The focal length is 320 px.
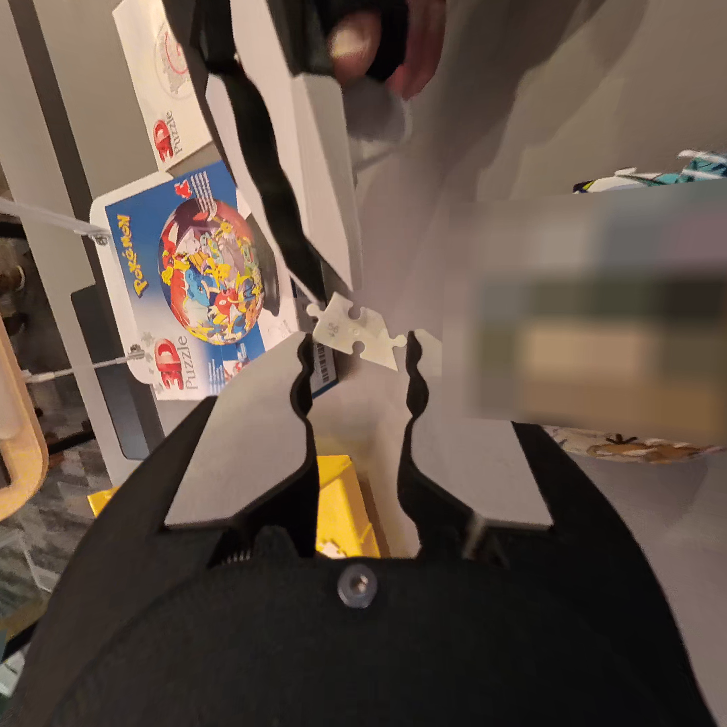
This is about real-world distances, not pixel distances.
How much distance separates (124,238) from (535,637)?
386mm

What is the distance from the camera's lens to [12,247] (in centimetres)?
178.8

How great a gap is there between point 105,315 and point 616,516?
0.548m

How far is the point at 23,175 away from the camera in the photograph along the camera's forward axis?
430 mm

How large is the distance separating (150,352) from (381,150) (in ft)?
1.004

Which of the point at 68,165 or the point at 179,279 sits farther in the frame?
the point at 68,165

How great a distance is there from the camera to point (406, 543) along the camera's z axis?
0.317 m

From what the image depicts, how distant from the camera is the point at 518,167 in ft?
0.682

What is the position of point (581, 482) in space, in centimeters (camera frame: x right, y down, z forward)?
(4.6, 2.5, 6.9)

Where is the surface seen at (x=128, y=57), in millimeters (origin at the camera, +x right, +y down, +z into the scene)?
(-232, -301, 313)

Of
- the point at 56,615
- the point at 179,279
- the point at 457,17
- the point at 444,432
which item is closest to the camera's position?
the point at 56,615

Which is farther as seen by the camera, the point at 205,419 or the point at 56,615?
the point at 205,419

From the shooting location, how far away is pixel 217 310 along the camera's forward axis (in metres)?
0.277

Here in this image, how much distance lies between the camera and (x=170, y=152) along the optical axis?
1.045 ft

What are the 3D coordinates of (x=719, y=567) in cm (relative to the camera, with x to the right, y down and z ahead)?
(23.2, 13.3, 21.6)

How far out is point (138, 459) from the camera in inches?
19.10

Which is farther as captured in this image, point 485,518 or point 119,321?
point 119,321

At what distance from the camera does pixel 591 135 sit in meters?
0.190

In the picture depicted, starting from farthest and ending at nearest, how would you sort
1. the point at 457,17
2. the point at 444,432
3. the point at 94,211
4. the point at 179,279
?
the point at 94,211
the point at 179,279
the point at 457,17
the point at 444,432

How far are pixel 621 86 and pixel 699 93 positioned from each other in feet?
0.119

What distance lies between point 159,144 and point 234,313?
0.687ft

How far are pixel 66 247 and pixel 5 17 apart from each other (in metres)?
0.257

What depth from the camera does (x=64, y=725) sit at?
3.7 centimetres
